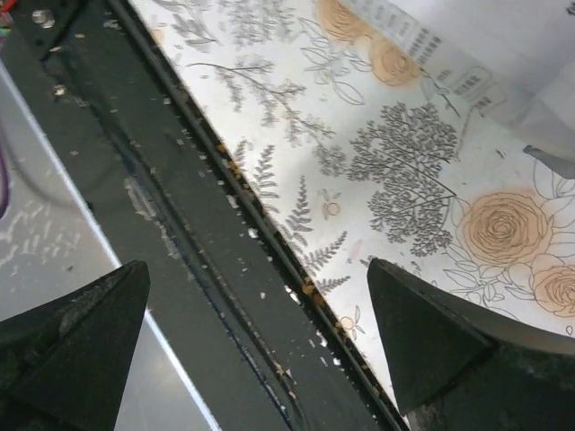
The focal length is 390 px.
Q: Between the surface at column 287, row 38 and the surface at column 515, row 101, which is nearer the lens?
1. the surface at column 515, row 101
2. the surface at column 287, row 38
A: 1
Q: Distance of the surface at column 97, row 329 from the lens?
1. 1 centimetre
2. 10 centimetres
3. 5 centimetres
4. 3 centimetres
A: 2
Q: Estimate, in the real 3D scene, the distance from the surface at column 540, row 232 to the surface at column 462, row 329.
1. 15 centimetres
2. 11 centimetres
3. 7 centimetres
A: 1
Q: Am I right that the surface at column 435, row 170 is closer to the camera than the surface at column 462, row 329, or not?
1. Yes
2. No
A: 2
